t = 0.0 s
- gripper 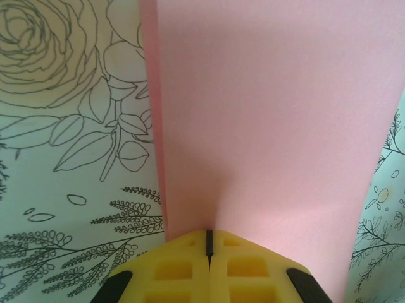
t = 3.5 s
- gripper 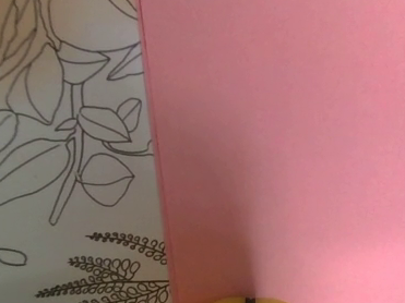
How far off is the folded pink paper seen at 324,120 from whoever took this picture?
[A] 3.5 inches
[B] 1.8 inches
A
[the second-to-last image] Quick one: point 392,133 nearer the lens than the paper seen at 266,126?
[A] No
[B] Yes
A
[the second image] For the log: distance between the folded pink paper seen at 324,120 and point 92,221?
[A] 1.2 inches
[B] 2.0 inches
B
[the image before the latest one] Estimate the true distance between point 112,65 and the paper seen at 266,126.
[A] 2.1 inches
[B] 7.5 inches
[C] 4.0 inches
A
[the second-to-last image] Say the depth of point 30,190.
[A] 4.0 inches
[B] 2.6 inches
B
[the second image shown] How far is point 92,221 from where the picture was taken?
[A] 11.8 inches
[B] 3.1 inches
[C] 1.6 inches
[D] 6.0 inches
B
